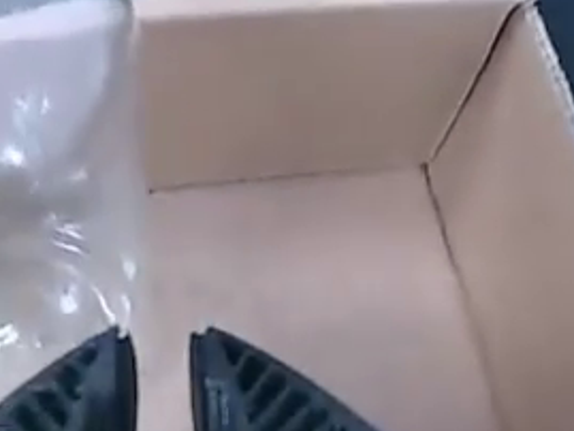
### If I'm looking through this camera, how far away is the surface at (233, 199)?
0.194 m

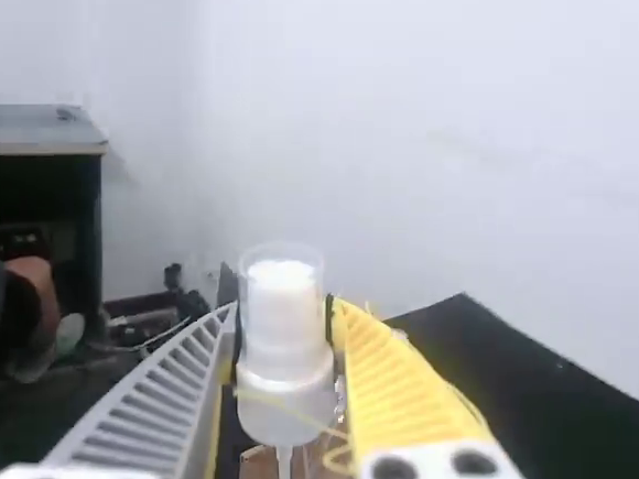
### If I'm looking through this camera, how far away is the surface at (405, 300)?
0.963 m

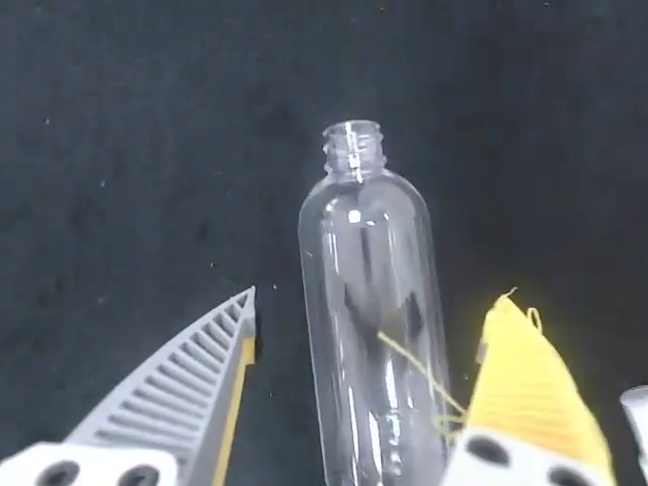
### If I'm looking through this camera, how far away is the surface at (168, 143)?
0.148 m

